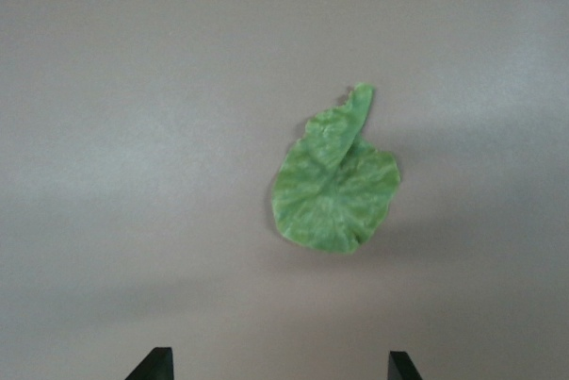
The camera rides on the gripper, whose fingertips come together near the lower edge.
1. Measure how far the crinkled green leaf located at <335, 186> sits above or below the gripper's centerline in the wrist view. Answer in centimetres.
8.7 cm up
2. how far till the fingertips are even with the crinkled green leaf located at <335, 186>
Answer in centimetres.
~17.4 cm
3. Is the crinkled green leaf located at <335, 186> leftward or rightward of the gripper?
right
